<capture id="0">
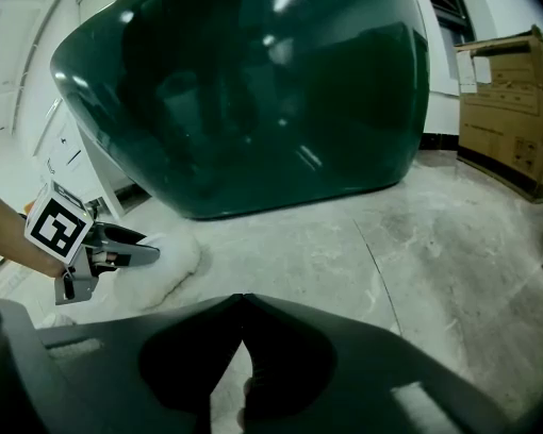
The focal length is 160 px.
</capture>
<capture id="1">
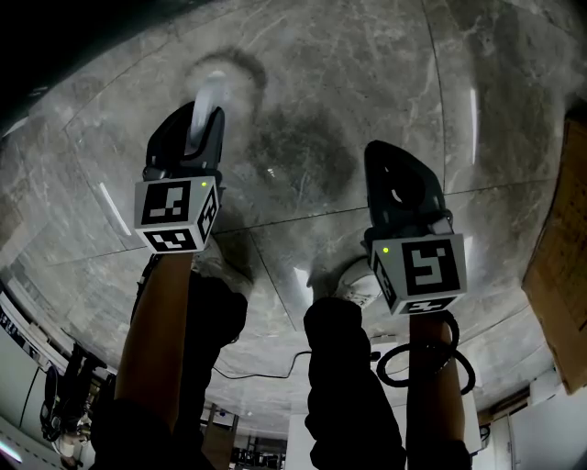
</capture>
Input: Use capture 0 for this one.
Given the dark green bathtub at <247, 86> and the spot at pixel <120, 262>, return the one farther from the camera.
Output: the dark green bathtub at <247, 86>
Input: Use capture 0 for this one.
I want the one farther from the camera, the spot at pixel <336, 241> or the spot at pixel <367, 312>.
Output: the spot at pixel <336, 241>
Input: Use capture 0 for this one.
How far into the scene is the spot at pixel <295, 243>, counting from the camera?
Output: 29.4cm
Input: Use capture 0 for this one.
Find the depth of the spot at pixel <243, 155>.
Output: 30.4cm
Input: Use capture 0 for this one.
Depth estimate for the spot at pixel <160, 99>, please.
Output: 20.5cm
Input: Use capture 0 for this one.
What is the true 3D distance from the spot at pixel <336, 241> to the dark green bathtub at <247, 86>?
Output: 30.3cm
